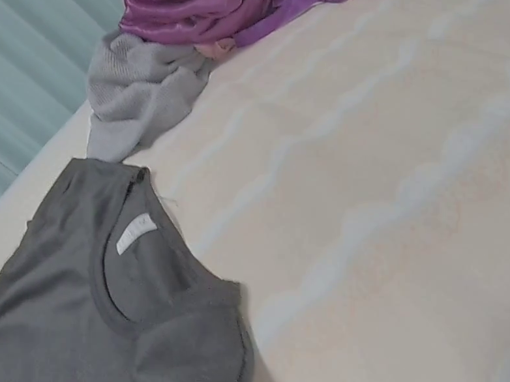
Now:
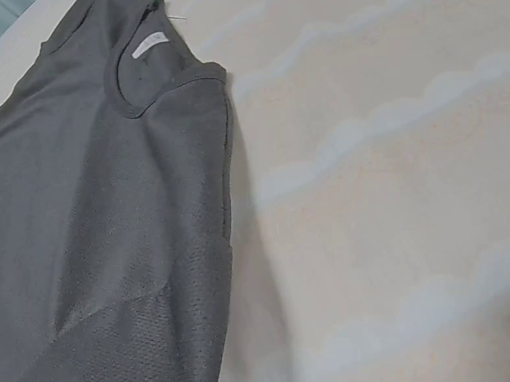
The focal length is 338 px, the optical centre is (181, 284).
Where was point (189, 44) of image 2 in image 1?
[184, 235]
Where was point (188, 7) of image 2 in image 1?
[177, 182]
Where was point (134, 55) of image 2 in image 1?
[119, 246]
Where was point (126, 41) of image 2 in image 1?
[111, 224]
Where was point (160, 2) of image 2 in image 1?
[145, 173]
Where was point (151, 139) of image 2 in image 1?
out of view
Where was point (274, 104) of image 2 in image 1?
[331, 354]
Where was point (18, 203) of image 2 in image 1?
out of view
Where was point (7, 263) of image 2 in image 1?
out of view
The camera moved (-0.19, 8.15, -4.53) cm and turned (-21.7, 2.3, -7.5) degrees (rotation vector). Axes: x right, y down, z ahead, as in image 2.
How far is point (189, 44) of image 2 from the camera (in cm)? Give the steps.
Same point in image 1: (184, 235)
Lens distortion: too large to triangulate
Estimated depth ≈ 22.7 cm
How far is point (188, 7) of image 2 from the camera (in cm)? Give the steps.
Same point in image 1: (177, 182)
Lens distortion: too large to triangulate
Estimated depth ≈ 25.1 cm
